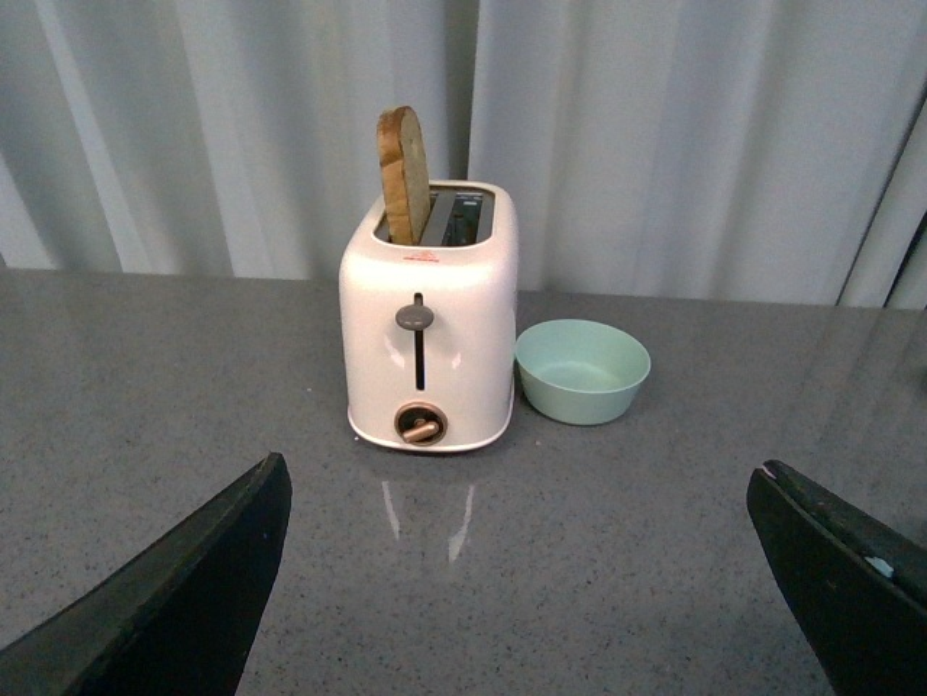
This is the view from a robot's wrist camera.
The arm's lateral step to align the jaws with the bread slice is 51 millimetres left.
Moving straight along its axis, the tool tip reaches the level of the bread slice after 355 millimetres.
Taken left-right from the claw, the toaster is located 31 millimetres left.
Counting only the direction the gripper points, the toaster is ahead of the jaw tips by 258 millimetres.
